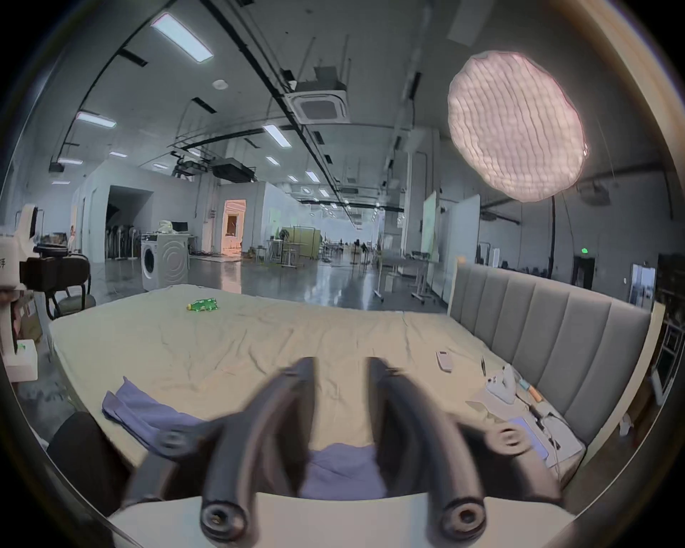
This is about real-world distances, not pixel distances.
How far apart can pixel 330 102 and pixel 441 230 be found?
130.95 inches

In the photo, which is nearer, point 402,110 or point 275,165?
point 402,110

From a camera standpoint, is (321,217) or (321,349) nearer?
(321,349)

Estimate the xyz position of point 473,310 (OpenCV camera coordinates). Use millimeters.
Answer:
(676, 191, 902)

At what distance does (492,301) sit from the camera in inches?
29.71

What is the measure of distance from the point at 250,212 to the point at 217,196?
6.102ft

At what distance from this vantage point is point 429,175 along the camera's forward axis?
563.3 centimetres

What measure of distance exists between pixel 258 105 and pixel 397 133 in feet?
14.019

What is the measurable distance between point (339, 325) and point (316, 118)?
3945mm

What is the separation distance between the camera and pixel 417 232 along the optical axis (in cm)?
587.7

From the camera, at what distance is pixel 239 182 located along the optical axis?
687.5 centimetres

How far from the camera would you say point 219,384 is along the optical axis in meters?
0.424

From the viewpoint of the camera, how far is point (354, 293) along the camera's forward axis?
3727mm

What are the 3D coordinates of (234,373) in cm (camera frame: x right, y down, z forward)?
(-31.1, 28.6, 48.2)

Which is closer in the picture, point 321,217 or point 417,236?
point 417,236

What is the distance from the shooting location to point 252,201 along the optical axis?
684.8cm

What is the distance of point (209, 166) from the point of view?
5.509m

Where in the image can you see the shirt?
(149, 412)
